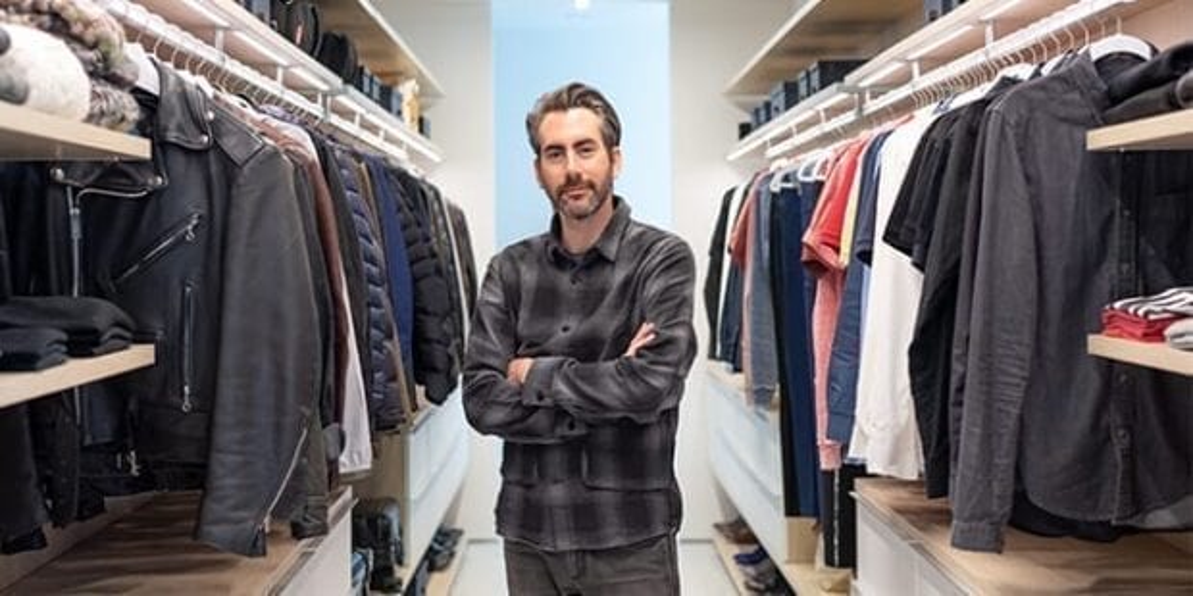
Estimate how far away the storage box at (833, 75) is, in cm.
376.6
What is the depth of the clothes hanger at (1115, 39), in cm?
168.4
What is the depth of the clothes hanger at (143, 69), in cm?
155.2
